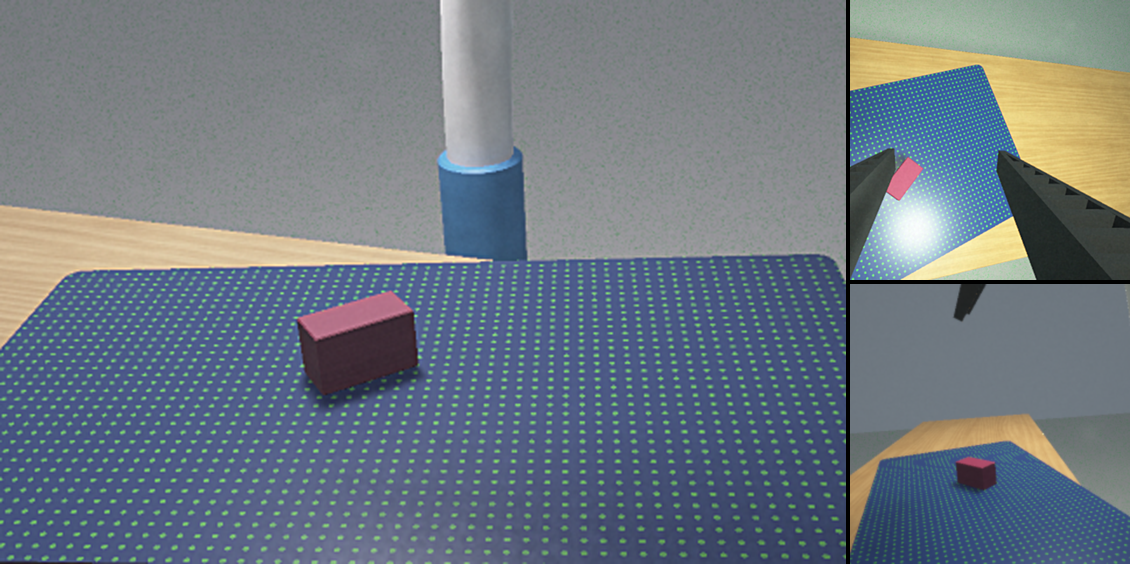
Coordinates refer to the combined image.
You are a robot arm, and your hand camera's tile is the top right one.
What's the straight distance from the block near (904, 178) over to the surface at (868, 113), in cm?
17.0 cm

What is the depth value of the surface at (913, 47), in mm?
528 mm

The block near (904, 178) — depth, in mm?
405 mm

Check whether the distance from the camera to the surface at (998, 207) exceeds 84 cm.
no

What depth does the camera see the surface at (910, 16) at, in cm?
132.8 cm

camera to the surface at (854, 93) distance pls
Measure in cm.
43.5 cm

